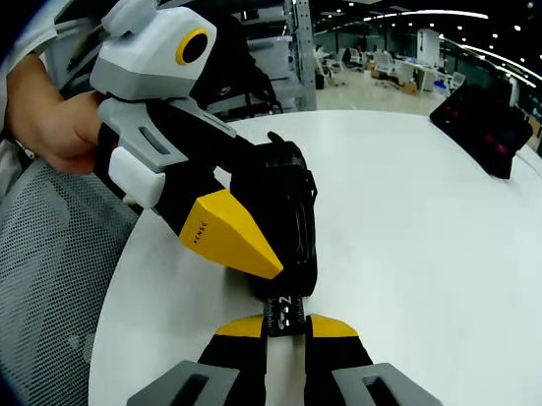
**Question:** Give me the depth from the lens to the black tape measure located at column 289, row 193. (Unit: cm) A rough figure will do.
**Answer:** I'd say 10 centimeters.

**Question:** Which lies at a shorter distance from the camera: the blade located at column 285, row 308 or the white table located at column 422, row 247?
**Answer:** It's the blade.

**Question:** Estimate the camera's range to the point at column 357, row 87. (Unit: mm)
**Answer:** Maybe 3003 millimeters.

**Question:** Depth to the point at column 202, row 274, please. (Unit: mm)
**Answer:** 162 millimeters from the camera.

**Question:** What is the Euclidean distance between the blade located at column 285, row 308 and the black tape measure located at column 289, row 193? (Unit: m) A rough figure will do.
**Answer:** About 0.07 meters, straight-line.

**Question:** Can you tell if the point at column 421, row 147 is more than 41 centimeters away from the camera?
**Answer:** No.

